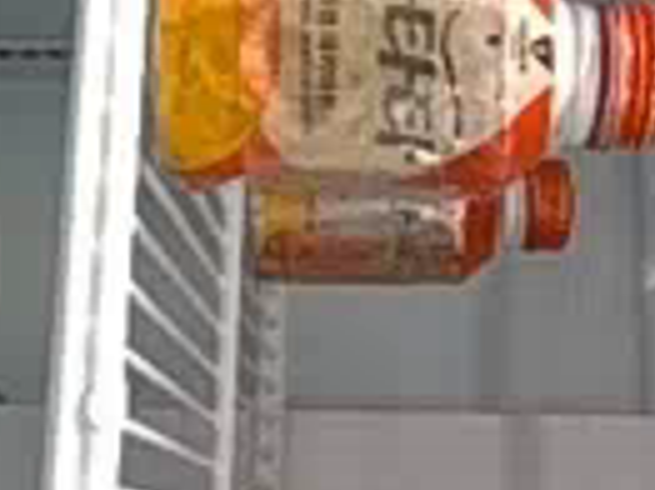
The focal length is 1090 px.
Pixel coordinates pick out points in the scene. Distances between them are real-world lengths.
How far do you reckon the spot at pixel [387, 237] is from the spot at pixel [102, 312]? 20.8 centimetres
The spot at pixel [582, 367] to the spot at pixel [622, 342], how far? 2.7 centimetres
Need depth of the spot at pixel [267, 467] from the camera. 56.1 centimetres
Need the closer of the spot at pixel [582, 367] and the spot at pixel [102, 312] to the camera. The spot at pixel [102, 312]
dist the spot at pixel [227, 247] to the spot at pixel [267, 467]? 18.9 centimetres
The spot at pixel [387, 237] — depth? 43.3 centimetres
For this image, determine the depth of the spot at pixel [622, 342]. 59.9 centimetres
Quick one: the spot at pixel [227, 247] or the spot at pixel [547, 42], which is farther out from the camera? The spot at pixel [227, 247]
